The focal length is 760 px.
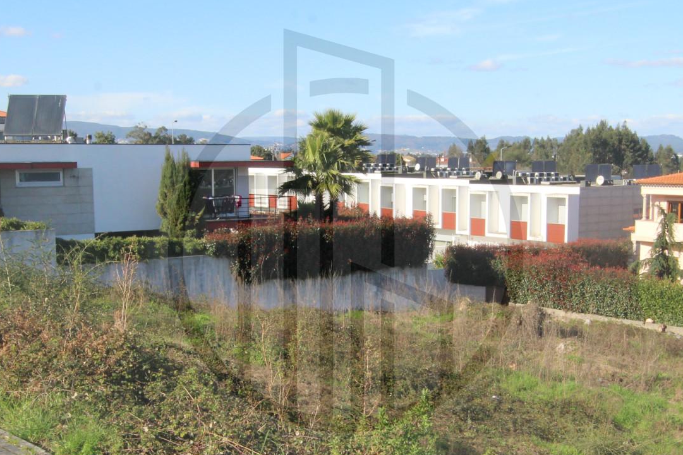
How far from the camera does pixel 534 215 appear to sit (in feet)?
107

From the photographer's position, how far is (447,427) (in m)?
10.4

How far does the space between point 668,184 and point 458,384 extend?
77.0 feet

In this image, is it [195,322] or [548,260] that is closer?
[195,322]

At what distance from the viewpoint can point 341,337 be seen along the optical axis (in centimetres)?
1323

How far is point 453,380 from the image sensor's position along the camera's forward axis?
1255 cm

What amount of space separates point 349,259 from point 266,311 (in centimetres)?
624

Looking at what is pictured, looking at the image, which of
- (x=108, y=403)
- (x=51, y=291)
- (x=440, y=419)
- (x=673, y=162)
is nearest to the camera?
(x=108, y=403)

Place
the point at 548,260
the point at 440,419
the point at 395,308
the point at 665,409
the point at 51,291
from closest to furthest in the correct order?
the point at 51,291, the point at 440,419, the point at 665,409, the point at 395,308, the point at 548,260

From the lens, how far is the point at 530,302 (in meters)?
22.2

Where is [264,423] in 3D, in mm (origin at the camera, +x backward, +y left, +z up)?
(-5956, 610, -1553)

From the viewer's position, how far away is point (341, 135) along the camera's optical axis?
21.6 metres

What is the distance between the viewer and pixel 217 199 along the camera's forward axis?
24.4m

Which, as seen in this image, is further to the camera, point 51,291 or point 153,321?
point 153,321

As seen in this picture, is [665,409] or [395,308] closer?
[665,409]

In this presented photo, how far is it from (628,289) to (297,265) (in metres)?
9.73

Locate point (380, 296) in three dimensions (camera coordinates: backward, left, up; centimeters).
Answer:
(-2099, -107, -193)

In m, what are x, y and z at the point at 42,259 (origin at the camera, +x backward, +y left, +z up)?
(-9.72, 3.81, -0.41)

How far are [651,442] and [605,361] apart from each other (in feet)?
17.6

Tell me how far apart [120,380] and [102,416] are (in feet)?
2.77

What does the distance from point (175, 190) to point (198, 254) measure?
3.62m

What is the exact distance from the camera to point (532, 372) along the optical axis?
1430 cm

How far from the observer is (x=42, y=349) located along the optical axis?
7.62 meters
